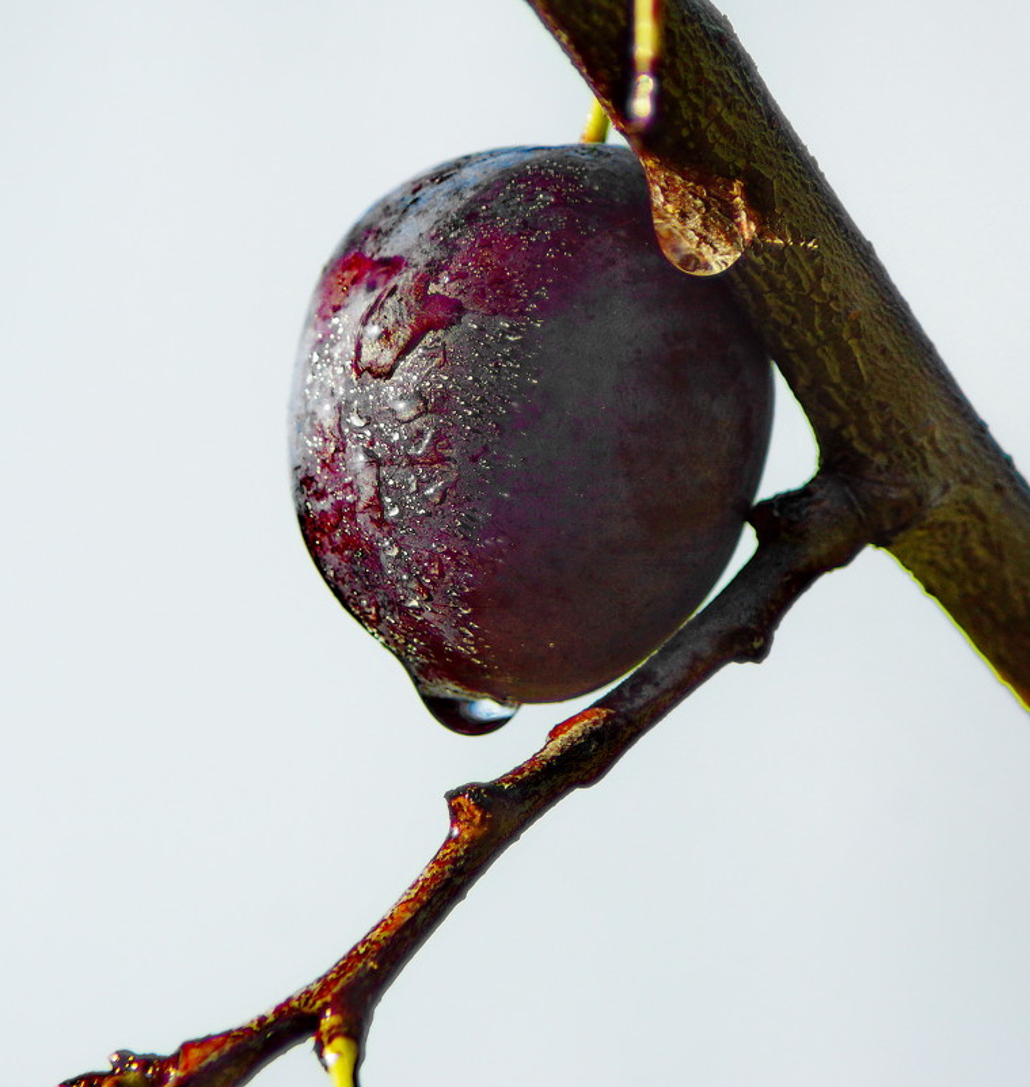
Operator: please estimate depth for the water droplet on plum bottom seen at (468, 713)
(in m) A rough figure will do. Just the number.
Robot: 0.13
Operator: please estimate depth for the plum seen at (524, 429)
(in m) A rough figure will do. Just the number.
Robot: 0.11
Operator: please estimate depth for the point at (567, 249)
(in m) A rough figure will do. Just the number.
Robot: 0.11
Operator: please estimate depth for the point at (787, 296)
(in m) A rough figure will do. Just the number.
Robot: 0.11
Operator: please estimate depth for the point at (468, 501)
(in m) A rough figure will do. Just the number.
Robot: 0.11
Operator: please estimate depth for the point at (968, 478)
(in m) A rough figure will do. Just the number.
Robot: 0.12
